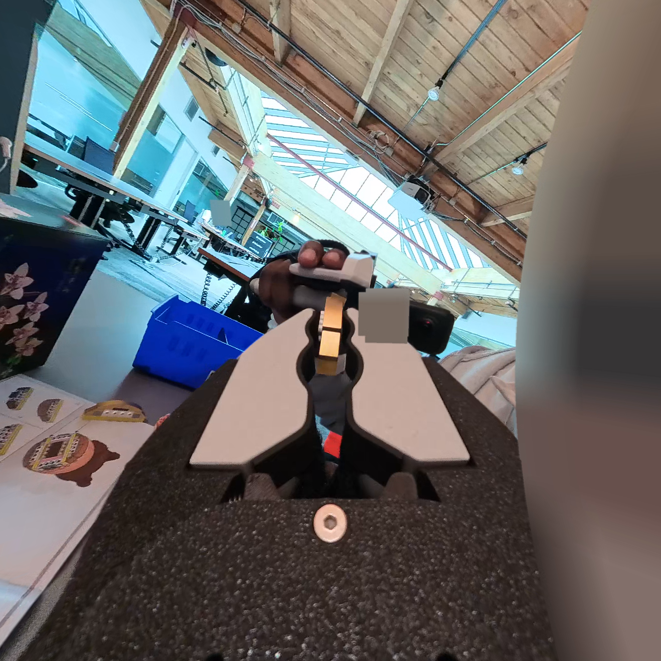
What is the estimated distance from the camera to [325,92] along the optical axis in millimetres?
3888

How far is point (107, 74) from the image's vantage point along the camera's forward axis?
13.984 ft

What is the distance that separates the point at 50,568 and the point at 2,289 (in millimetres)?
236

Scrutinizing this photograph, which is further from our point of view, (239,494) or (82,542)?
(82,542)

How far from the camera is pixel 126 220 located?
331.2cm

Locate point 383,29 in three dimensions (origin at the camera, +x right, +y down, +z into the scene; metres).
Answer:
(0.527, -3.000, 2.767)

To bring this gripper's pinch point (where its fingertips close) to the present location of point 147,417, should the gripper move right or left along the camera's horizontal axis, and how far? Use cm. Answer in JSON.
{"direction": "left", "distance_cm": 25.4}

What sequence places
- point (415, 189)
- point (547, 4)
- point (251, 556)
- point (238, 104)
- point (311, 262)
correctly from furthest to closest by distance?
point (238, 104), point (415, 189), point (547, 4), point (311, 262), point (251, 556)

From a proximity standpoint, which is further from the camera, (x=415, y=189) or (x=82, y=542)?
(x=415, y=189)

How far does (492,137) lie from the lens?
3.14m

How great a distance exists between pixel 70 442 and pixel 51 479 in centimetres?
4.9

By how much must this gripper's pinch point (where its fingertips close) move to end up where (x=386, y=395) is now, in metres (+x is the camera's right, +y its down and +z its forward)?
(0.016, 0.028, -0.064)

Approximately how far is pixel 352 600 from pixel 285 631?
0.01 meters

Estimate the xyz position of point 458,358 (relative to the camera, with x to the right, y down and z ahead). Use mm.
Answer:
(189, 42, 410)

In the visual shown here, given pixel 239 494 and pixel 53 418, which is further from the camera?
pixel 53 418

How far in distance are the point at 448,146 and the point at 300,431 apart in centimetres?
432.1

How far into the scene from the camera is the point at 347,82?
3.68 metres

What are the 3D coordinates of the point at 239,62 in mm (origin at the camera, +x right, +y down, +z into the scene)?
(-1212, -3572, 3692)

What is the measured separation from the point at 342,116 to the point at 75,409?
4.77 meters

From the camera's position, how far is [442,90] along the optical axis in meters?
2.98

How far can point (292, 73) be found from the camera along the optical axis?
12.495 feet

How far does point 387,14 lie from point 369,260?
150.94 inches

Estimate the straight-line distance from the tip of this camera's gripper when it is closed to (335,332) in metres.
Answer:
0.03

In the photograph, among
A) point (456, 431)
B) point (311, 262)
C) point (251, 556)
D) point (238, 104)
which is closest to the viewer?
point (251, 556)

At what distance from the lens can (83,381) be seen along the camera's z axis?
380 millimetres

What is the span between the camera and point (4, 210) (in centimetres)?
23.5

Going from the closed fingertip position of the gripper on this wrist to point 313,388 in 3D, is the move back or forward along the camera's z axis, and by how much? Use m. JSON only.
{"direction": "forward", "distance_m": 0.223}
